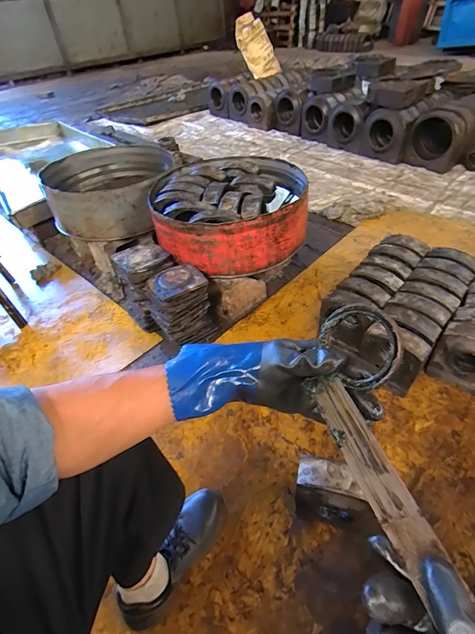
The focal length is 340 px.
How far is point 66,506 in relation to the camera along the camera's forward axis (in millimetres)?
402

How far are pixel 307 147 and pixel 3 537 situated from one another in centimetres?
266.0

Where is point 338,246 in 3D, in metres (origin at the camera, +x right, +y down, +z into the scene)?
(0.463, -0.321, 1.556)

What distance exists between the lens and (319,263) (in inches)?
57.77

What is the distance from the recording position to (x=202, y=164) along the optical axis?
1.338 m

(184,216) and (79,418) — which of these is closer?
(79,418)

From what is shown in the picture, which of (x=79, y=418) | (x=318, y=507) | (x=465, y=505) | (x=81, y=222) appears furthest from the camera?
(x=81, y=222)

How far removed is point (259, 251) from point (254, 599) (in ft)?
2.869

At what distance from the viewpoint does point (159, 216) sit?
1.080 meters

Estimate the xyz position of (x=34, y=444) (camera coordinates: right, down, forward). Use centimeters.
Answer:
(-19.0, 12.0, 31.8)

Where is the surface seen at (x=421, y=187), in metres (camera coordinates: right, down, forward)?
(1.053, -0.737, 1.938)

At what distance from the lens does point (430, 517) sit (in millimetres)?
757

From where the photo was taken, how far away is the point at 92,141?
2.230 metres

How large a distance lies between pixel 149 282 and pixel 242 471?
62.6 centimetres

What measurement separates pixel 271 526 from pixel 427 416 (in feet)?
1.682

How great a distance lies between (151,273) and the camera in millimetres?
1092

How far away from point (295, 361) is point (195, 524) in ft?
1.854

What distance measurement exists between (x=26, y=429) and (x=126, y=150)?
1.592 meters

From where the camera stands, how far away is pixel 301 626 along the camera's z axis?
65.1cm

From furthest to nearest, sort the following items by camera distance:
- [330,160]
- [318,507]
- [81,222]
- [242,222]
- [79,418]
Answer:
[330,160] → [81,222] → [242,222] → [318,507] → [79,418]

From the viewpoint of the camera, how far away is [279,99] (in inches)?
98.23

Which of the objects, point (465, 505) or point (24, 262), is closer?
point (465, 505)
